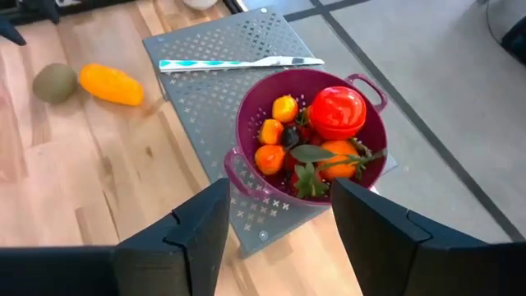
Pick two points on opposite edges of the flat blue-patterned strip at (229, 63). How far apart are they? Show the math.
Physical size ≈ 23.0 cm
Edge pixels: (159, 66), (324, 61)
Size in pixels = sqrt((324 - 159)^2 + (66 - 61)^2) = 165 px
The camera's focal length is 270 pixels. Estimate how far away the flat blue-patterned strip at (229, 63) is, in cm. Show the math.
Distance = focal length * physical size / size in pixels = 270 * 23.0 / 165 = 37.6 cm
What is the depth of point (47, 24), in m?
0.54
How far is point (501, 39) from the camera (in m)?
2.06
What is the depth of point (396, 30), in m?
1.98
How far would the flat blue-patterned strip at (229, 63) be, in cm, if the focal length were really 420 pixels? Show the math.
Distance = focal length * physical size / size in pixels = 420 * 23.0 / 165 = 58.5 cm
